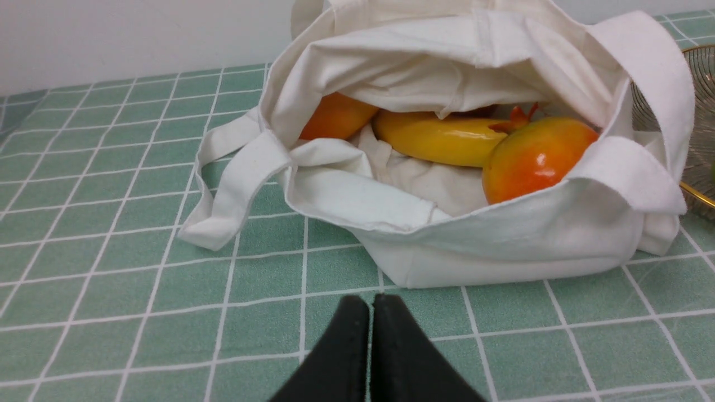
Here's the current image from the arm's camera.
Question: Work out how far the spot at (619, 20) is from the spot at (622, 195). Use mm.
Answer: ~122 mm

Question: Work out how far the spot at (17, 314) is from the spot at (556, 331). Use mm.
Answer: ~339 mm

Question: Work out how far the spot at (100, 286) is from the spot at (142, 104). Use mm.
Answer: ~246 mm

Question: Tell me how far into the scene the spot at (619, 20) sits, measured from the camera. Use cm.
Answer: ~28.2 cm

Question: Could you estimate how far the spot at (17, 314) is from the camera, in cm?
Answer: ~33.2 cm

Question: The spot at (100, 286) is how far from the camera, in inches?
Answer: ~13.6 in

